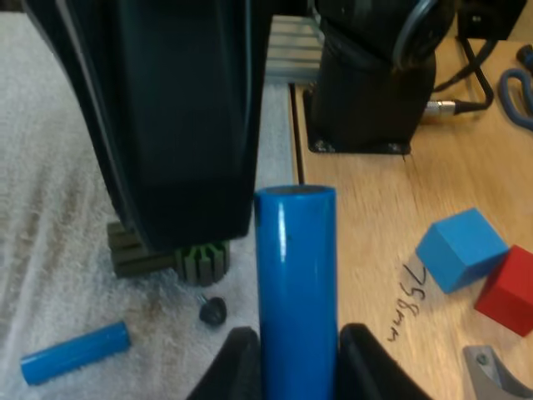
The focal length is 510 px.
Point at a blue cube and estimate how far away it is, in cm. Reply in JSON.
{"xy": [462, 248], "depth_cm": 36.2}
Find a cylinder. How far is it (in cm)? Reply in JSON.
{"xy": [296, 283], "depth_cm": 9.1}
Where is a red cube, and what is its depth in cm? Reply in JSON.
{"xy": [508, 292], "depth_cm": 35.3}
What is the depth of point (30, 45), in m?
0.50
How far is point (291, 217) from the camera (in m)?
0.09
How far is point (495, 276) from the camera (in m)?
0.37
